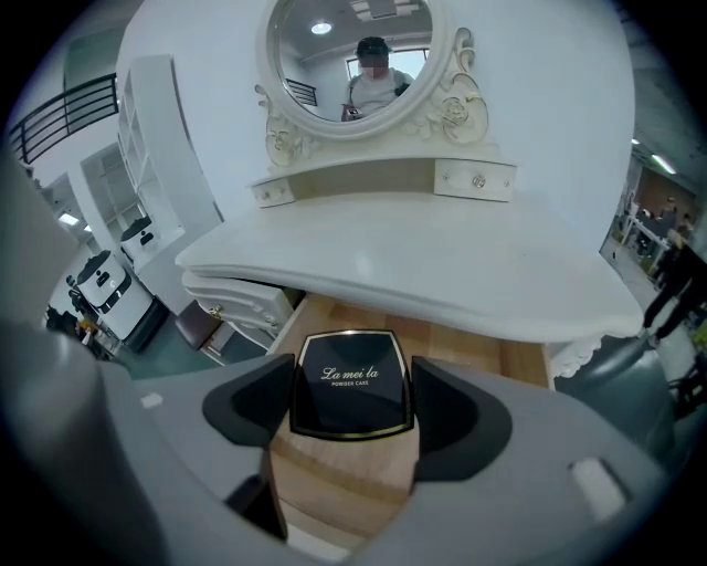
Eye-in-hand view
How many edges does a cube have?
A cube has 12 edges.
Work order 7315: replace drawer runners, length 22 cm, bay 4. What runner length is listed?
The listed runner length is 22 cm.
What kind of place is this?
It is a large indoor room with white walls, a white piece of furniture in front and machines and people in the background.
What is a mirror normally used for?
Seeing your own reflection
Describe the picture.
A gripper holds a black and gold cosmetic case over an open wooden drawer of an ornate white dressing table.
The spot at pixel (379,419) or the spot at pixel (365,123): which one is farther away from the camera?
the spot at pixel (365,123)
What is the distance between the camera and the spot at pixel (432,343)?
9.5 in
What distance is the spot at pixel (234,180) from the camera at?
27.5 in
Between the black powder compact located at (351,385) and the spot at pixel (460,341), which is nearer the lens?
the black powder compact located at (351,385)
